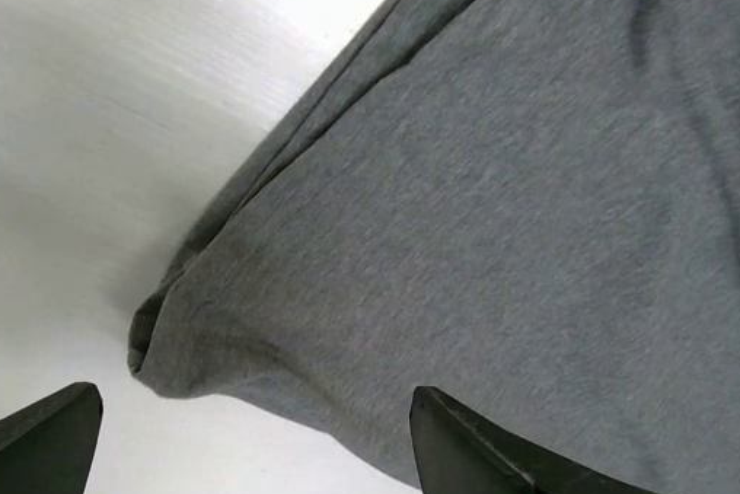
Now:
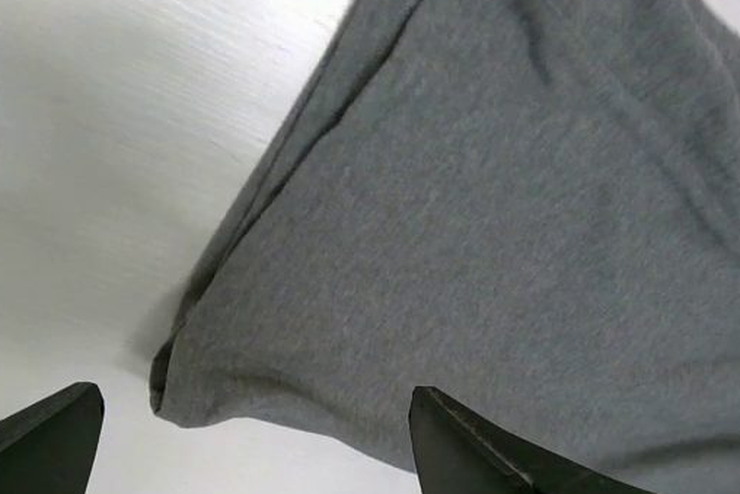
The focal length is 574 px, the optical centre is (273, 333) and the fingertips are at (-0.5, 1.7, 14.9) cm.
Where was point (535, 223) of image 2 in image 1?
[580, 227]
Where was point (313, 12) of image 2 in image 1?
out of view
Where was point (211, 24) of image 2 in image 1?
out of view
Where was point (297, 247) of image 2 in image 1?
[328, 205]
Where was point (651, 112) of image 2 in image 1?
[733, 124]
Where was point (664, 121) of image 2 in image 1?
out of view
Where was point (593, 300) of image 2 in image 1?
[622, 327]
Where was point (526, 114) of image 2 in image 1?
[604, 98]
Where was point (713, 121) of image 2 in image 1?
out of view
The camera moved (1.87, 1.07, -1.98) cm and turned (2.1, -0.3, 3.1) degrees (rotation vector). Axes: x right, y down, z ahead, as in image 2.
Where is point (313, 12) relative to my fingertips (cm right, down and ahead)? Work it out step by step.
In image 1: out of view, so can't triangulate
Estimated depth: about 19.3 cm
Right of the camera = (x - centre x) * depth / focal length = (313 - 273) * 19.3 / 574 = 1.3 cm
Down from the camera = (y - centre y) * depth / focal length = (12 - 333) * 19.3 / 574 = -10.8 cm
Offset = (right, down, depth) - fingertips = (1.3, -10.8, 19.3) - (-0.5, 1.7, 14.9) = (1.8, -12.5, 4.4) cm
Is that point where the fingertips would close? no
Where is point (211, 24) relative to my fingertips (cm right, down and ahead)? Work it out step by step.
In image 1: out of view, so can't triangulate
Estimated depth: about 19.0 cm
Right of the camera = (x - centre x) * depth / focal length = (211 - 273) * 19.0 / 574 = -2.1 cm
Down from the camera = (y - centre y) * depth / focal length = (24 - 333) * 19.0 / 574 = -10.2 cm
Offset = (right, down, depth) - fingertips = (-2.1, -10.2, 19.0) - (-0.5, 1.7, 14.9) = (-1.6, -11.9, 4.1) cm
Is that point where the fingertips would close? no
